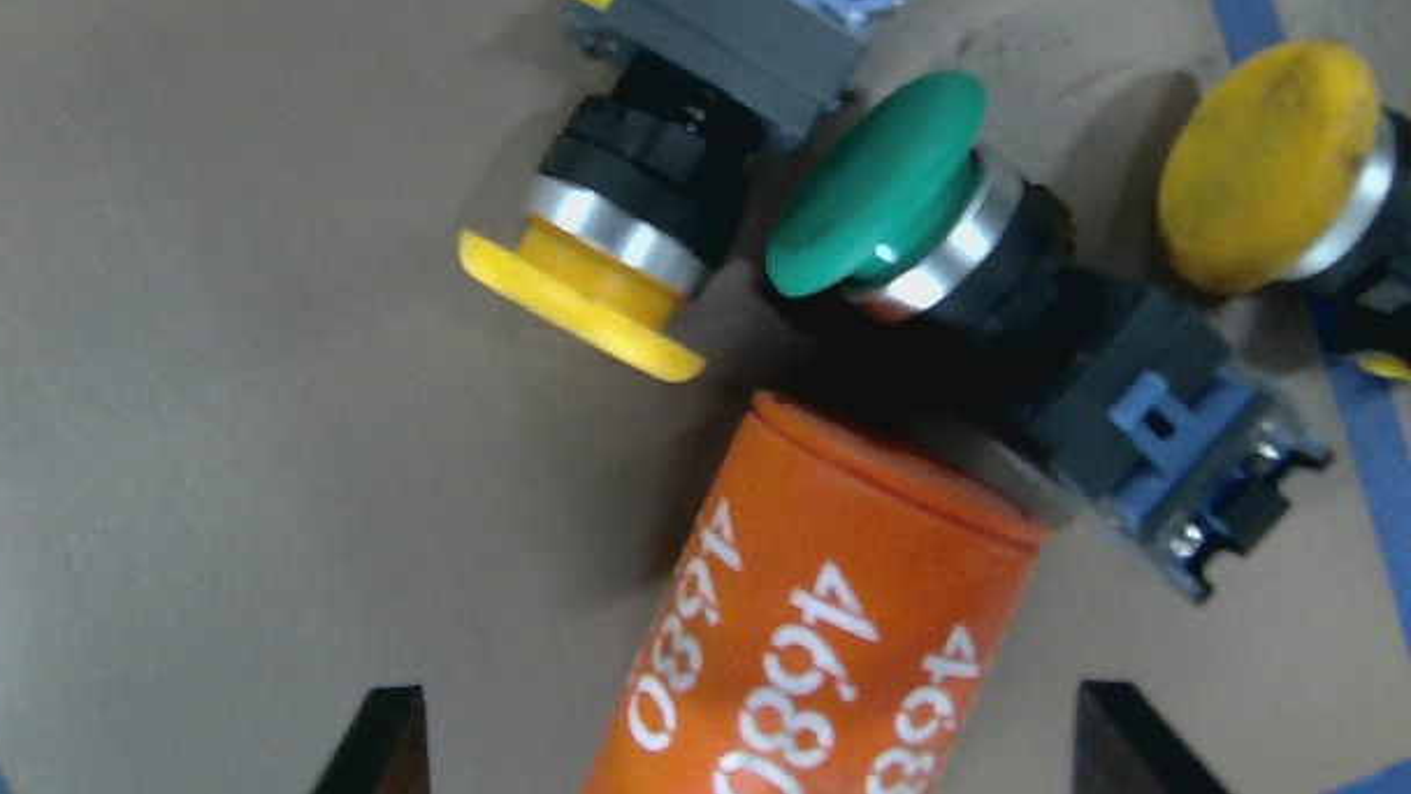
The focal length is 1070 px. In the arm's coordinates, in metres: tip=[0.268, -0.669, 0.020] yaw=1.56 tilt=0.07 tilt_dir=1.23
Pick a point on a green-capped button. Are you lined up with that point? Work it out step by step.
Green-capped button: at (887, 193)
Where the gripper would land: (757, 701)
Error right in the picture ≈ 0.014 m
Error up in the picture ≈ 0.076 m
Picture right, in the arm's axes = (cos(yaw), sin(yaw)) = (cos(1.56), sin(1.56)) = (0.011, 1.000)
Picture up, in the arm's axes = (-sin(yaw), cos(yaw)) = (-1.000, 0.011)
Move = error right · picture right + error up · picture up = 0.014 · (0.011, 1.000) + 0.076 · (-1.000, 0.011) = (-0.076, 0.015) m
Goal = tip + move = (0.268, -0.669) + (-0.076, 0.015) = (0.192, -0.654) m
Distance to move = √((-0.076)² + 0.015²) = 0.077 m
Lined up (within 0.02 m)? 0.077 ≥ 0.02, so no
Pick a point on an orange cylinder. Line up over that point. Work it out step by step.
Orange cylinder: at (836, 614)
Where the gripper would land: (757, 701)
Error right in the picture ≈ 0.007 m
Error up in the picture ≈ 0.023 m
Picture right, in the arm's axes = (cos(yaw), sin(yaw)) = (cos(1.56), sin(1.56)) = (0.011, 1.000)
Picture up, in the arm's axes = (-sin(yaw), cos(yaw)) = (-1.000, 0.011)
Move = error right · picture right + error up · picture up = 0.007 · (0.011, 1.000) + 0.023 · (-1.000, 0.011) = (-0.023, 0.007) m
Goal = tip + move = (0.268, -0.669) + (-0.023, 0.007) = (0.245, -0.662) m
Distance to move = √((-0.023)² + 0.007²) = 0.024 m
Lined up before the move (within 0.02 m)? 0.024 ≥ 0.02, so no
